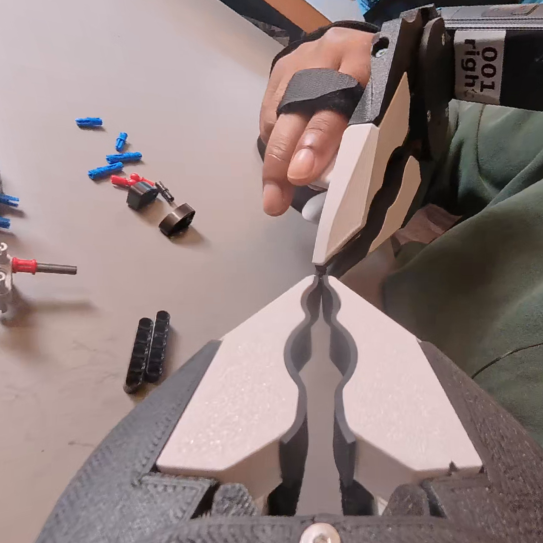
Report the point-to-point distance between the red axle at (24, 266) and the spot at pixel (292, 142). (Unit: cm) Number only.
13.8
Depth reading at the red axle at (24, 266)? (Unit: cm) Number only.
17.6
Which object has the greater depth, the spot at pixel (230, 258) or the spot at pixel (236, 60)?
spot at pixel (236, 60)
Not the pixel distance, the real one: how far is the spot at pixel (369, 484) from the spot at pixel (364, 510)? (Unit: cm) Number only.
14.9
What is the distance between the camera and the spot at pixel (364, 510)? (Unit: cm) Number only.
17.7
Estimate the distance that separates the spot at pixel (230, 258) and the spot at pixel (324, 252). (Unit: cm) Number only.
12.5
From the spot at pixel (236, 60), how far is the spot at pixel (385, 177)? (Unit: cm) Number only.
35.8
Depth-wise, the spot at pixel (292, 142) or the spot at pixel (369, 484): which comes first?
spot at pixel (369, 484)
